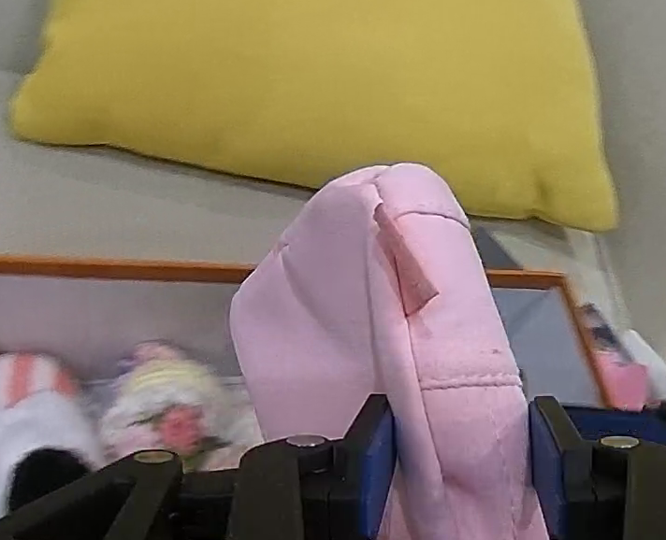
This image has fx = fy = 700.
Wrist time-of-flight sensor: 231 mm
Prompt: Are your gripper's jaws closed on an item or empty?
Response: closed on an item

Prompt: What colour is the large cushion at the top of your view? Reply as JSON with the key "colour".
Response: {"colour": "yellow"}

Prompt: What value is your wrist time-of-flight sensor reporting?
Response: The wrist time-of-flight sensor is reporting 231 mm.

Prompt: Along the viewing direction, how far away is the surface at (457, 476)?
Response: approx. 12.7 cm

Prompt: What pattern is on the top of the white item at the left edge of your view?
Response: pink and white stripes

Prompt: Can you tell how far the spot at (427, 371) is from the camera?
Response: approx. 13.1 cm

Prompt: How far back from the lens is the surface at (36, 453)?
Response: approx. 23.2 cm

